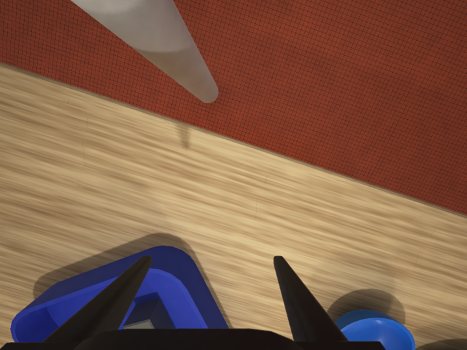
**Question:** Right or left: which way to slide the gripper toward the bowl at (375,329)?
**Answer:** right

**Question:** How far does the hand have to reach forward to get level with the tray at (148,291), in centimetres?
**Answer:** around 8.9cm

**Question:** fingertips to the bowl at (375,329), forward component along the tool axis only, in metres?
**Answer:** around 0.078m

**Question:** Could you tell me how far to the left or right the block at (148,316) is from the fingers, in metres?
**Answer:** left: 0.072m

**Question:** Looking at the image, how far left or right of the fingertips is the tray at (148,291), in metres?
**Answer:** left: 0.081m

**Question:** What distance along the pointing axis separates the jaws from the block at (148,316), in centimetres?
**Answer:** around 6.6cm

